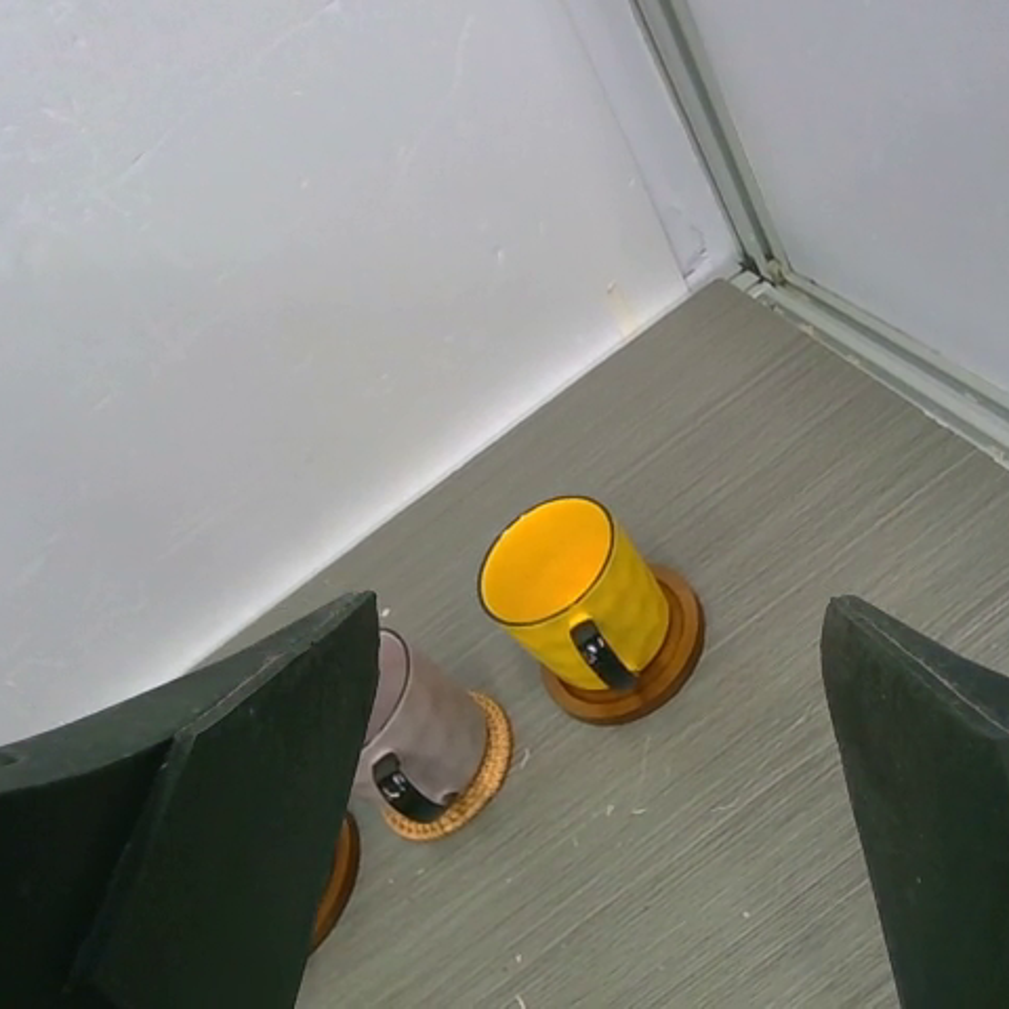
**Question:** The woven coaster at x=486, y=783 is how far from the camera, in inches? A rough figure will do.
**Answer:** That's 19 in.

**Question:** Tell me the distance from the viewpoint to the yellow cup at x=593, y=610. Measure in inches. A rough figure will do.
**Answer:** Roughly 17 in from the viewpoint.

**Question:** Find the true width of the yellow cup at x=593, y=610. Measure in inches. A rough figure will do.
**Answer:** It's about 3 in across.

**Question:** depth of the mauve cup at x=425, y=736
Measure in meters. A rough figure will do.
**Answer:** Approximately 0.45 m.

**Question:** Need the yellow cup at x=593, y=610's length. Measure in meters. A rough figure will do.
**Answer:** It comes to about 0.11 m.

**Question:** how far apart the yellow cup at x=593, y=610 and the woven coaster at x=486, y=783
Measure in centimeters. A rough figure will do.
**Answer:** About 14 cm, straight-line.

